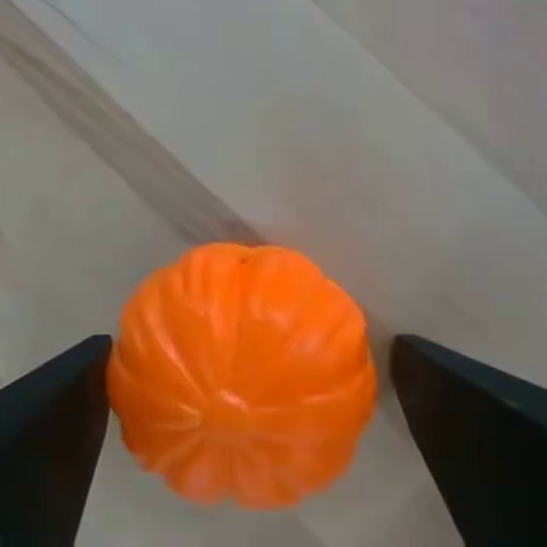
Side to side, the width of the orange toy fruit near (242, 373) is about 50 mm.
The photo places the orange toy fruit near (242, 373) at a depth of 86 mm.
